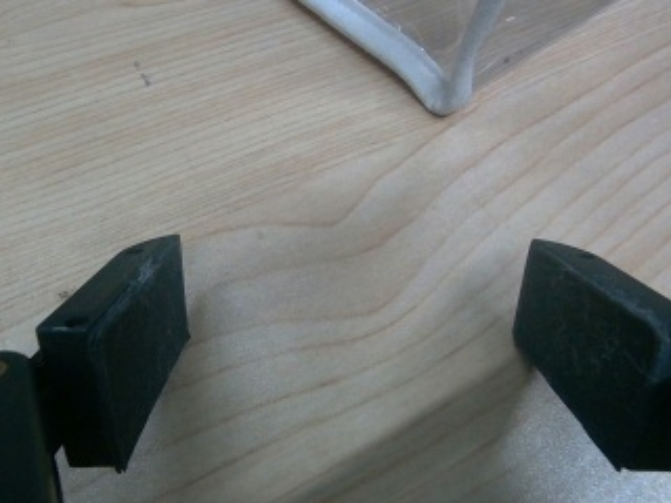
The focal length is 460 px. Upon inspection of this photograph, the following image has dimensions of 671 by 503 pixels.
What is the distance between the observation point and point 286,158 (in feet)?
0.41

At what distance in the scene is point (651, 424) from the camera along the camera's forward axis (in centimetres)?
6.6

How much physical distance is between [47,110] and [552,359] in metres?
0.14

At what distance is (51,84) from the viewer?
0.13 m

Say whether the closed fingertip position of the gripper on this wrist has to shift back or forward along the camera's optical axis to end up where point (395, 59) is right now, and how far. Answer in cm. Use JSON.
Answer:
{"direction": "forward", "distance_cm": 2.3}

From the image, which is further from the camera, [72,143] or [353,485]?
[72,143]

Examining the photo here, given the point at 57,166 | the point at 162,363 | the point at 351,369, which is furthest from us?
the point at 57,166

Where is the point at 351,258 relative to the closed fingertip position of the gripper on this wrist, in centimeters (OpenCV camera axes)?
(0.0, -0.6, -0.2)

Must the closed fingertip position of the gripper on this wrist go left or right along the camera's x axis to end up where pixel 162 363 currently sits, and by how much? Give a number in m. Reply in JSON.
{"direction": "left", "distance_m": 0.034}

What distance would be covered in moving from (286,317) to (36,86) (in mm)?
107

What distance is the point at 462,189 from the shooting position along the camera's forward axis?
123 mm

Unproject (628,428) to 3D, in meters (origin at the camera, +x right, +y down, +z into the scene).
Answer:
(0.042, 0.026, 0.068)

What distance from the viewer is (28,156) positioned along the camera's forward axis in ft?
0.40

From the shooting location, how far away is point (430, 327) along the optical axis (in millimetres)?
105

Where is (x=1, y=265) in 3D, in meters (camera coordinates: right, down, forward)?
(-0.082, 0.003, 0.106)

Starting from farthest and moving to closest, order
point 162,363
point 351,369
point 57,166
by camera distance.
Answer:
1. point 57,166
2. point 351,369
3. point 162,363

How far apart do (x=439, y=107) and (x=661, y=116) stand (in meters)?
0.07

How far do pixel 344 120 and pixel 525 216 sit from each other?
56 mm

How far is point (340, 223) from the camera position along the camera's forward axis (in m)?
0.12

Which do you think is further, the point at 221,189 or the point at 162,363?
the point at 221,189

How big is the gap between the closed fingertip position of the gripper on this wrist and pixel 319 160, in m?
0.04

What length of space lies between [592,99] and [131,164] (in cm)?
13.6

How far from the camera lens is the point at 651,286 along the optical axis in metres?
0.11

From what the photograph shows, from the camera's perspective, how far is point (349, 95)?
0.449ft

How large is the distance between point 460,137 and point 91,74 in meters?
0.11

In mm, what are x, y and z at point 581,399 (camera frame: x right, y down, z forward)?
(40, 24, 76)

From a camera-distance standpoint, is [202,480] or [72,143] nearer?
[202,480]
